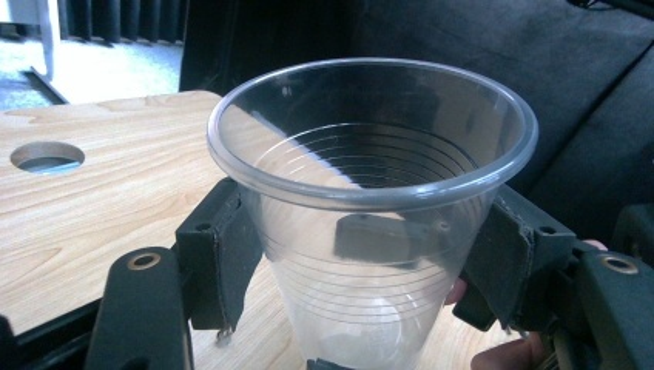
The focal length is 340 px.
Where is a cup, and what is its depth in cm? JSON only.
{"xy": [369, 147], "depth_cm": 14.1}
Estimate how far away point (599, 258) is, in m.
0.067
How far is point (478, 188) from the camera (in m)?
0.063
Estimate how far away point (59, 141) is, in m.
0.312
